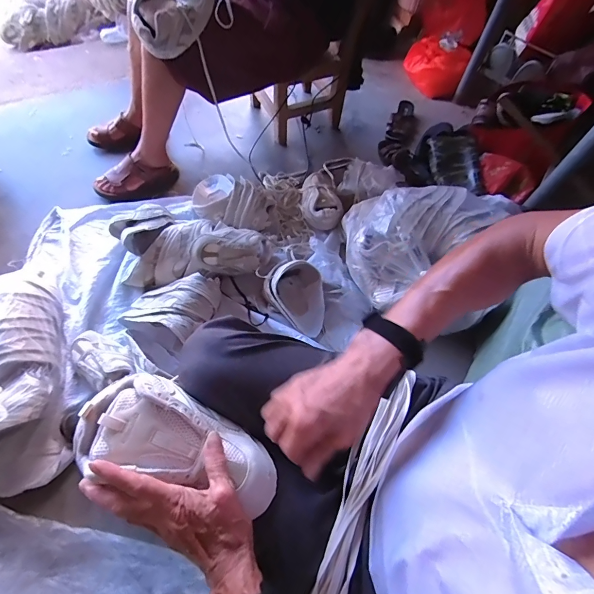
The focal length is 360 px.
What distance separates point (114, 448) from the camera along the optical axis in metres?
0.362

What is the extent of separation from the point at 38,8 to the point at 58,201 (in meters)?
1.105

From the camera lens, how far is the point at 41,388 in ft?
2.626

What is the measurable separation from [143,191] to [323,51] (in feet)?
2.397

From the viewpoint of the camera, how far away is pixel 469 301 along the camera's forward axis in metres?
0.371

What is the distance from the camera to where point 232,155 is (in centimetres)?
135.4

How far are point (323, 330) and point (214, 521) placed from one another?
718mm

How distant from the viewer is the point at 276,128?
1347 mm

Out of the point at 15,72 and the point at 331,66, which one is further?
the point at 15,72

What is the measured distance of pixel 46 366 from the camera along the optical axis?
83.9cm

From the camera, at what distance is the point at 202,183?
1.233 m

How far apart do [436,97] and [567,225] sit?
5.307 ft

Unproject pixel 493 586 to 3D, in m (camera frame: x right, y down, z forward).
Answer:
(0.113, 0.166, 0.205)

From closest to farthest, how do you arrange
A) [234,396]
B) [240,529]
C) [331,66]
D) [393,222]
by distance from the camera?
[240,529], [234,396], [393,222], [331,66]

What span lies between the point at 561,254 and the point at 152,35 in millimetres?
988

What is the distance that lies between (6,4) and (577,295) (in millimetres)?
2463

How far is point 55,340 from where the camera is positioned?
91.4 centimetres

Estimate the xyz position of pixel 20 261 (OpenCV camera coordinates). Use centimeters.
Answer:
(-80.9, -10.3, 104.5)

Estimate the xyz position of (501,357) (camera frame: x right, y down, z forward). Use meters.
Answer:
(0.456, 0.135, 0.796)

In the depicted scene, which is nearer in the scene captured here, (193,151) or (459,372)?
(459,372)

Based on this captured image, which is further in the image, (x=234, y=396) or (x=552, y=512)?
(x=234, y=396)

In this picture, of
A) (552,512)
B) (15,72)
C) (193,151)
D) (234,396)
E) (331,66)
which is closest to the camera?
(552,512)

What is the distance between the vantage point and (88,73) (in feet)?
4.942
